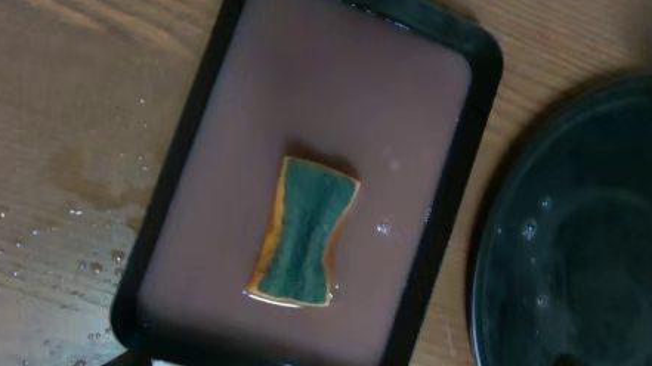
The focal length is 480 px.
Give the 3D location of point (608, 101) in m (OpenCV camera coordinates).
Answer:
(0.224, -0.065, 0.372)

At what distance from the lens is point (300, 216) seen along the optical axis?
324 millimetres

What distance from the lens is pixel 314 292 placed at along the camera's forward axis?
0.320m

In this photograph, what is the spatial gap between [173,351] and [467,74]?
28.7 cm

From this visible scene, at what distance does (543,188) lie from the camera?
36.5 cm

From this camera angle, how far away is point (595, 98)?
1.203ft

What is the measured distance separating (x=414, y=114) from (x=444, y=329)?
16.3 cm

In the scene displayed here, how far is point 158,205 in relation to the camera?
0.319m

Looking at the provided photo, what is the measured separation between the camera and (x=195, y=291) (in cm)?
32.2

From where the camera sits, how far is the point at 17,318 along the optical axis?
0.305 meters

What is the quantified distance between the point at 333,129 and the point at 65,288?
0.204 metres

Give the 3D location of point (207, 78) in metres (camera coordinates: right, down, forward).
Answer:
(-0.078, -0.069, 0.328)

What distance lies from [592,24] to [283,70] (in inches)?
10.10

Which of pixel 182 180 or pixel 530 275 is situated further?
pixel 530 275

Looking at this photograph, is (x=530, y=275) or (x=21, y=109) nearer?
(x=21, y=109)

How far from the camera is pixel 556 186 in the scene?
368 millimetres

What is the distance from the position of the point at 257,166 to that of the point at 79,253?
0.417 ft

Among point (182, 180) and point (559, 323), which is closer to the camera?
point (182, 180)

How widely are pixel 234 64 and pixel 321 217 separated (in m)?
0.119

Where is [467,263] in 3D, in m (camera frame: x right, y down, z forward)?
(0.108, 0.061, 0.357)

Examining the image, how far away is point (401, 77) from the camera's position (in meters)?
0.352
